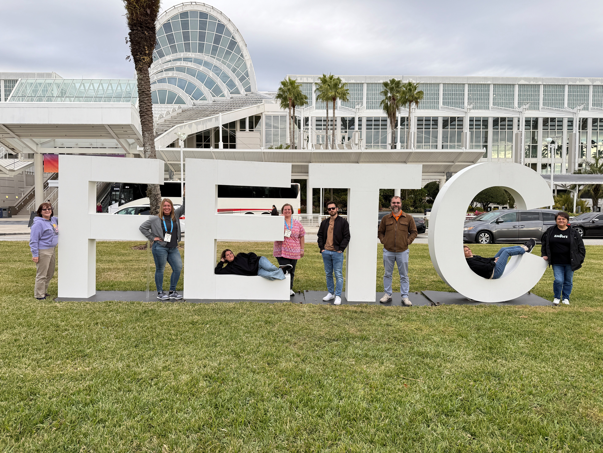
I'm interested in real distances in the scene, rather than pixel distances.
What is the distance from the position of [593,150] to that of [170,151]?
5099 centimetres

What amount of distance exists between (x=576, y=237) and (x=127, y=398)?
7304mm

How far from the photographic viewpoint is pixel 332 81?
1380 inches

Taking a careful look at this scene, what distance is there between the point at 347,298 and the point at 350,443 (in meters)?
4.38

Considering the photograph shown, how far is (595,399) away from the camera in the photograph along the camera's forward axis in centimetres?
343

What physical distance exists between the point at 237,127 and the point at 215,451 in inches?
1654

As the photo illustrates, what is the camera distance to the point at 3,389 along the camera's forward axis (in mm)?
3463

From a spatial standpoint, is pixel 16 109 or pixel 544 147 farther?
pixel 544 147

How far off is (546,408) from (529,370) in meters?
0.76

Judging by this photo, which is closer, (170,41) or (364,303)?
(364,303)

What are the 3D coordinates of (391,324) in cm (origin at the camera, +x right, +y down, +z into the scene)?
(131, 142, 559)

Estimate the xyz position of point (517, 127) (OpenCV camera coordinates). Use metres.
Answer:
(26.83, -12.24, 47.62)

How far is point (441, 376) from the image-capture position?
3.86 meters

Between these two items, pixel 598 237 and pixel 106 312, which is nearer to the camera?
pixel 106 312

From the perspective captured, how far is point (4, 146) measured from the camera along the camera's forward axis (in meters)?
30.7

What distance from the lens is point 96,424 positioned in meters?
2.98

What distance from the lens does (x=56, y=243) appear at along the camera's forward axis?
680 cm

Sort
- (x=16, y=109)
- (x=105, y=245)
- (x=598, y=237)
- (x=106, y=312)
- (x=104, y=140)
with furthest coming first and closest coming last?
(x=104, y=140) → (x=16, y=109) → (x=598, y=237) → (x=105, y=245) → (x=106, y=312)

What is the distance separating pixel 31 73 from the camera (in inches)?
2158

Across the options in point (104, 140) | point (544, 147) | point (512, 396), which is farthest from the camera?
point (544, 147)

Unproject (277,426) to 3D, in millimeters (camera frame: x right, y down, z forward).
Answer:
(-189, 1548, 2975)

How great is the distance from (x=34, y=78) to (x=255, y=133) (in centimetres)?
2279

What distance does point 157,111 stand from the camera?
4809 centimetres
